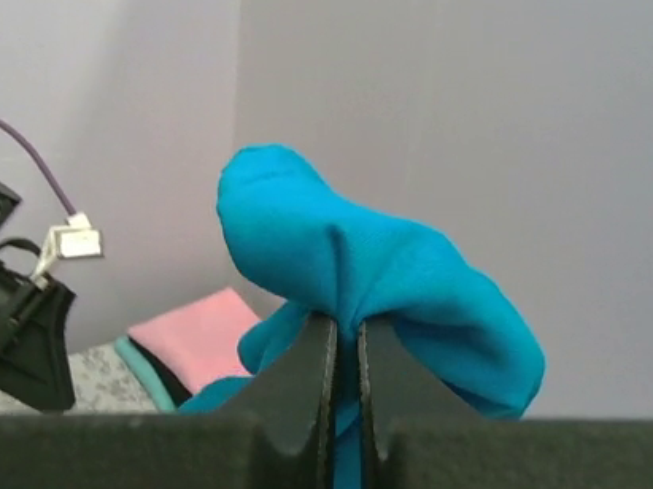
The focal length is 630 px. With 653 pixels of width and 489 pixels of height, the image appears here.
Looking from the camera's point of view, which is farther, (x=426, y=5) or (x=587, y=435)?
(x=426, y=5)

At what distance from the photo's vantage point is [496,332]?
0.14m

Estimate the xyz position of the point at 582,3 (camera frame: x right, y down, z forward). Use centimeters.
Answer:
(23.1, -21.8, 54.5)

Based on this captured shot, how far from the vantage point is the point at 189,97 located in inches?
38.08

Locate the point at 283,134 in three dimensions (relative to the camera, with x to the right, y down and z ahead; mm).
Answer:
(-64, -166, 938)

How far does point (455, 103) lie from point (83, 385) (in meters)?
0.69

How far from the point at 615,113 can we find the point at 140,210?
2.410ft

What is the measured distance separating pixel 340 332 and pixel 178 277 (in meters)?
1.05

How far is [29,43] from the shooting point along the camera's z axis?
0.79m

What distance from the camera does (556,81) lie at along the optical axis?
57.6 centimetres

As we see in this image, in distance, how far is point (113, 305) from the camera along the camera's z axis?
3.526 feet

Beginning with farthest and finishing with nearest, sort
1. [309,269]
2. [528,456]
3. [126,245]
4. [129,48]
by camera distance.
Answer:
1. [126,245]
2. [129,48]
3. [309,269]
4. [528,456]

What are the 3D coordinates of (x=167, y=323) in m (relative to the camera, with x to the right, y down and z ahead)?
(-0.255, 0.126, 1.022)

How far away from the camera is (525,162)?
0.62 meters

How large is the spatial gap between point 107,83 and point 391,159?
41.9cm

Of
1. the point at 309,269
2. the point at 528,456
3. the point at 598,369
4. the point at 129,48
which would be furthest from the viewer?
the point at 129,48

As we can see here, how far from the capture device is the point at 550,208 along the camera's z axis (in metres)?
0.60

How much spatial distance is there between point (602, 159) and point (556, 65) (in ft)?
0.33

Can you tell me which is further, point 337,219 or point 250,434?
point 337,219

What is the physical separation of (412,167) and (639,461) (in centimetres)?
72.6

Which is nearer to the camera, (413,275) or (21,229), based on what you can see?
(413,275)

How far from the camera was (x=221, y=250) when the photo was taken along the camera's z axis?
1161 millimetres

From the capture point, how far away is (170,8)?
88.0 cm
